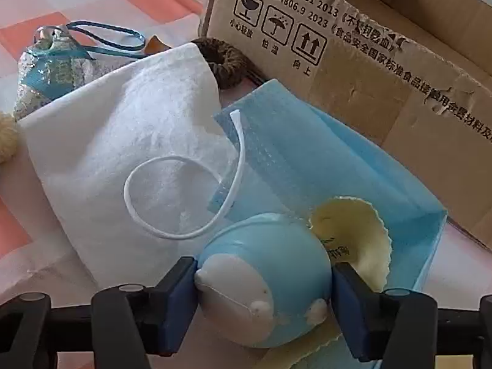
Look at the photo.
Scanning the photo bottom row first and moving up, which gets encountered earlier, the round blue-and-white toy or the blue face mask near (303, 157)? the round blue-and-white toy
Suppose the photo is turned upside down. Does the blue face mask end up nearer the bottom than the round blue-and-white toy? yes
